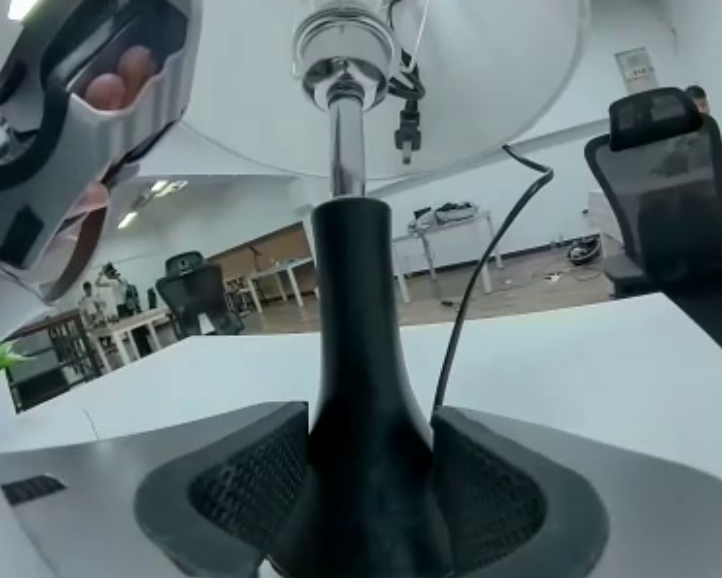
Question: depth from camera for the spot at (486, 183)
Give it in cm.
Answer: 349.7 cm

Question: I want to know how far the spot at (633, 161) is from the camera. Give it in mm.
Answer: 721 mm

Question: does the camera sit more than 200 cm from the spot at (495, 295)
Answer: Yes

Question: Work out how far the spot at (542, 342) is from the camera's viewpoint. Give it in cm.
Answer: 24.0 cm

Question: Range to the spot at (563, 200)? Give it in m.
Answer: 3.094 m

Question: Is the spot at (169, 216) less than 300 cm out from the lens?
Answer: No

